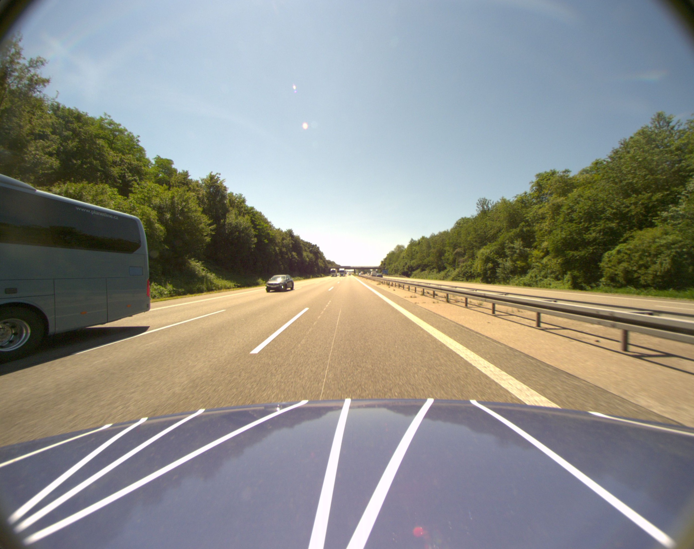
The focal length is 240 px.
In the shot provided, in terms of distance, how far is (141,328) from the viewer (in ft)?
26.6

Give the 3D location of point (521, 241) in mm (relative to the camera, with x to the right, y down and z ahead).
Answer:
(30268, -6256, 42536)

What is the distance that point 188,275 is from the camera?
2609 cm

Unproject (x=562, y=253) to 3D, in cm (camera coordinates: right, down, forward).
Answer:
(2725, -302, 3103)

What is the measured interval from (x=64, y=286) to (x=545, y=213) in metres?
48.2

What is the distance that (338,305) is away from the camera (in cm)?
1272

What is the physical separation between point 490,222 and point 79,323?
176 ft

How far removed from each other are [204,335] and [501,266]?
166 feet

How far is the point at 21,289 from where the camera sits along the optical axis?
15.6 feet

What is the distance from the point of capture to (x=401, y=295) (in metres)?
17.1

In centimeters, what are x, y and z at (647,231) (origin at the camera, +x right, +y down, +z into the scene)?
(2638, -399, 2150)

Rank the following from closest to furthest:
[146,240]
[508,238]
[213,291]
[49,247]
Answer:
[49,247] → [146,240] → [213,291] → [508,238]

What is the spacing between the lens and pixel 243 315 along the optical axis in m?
10.0

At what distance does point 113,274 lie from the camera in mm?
6607

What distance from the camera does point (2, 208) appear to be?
4593 mm

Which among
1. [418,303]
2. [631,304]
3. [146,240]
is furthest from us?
[631,304]

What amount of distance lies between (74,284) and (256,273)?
41.2 meters

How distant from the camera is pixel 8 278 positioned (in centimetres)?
457

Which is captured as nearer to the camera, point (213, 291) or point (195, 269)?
point (213, 291)

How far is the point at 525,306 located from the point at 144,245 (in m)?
11.2

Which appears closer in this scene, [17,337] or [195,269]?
[17,337]

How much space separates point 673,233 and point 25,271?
36370 millimetres

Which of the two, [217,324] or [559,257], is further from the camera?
[559,257]
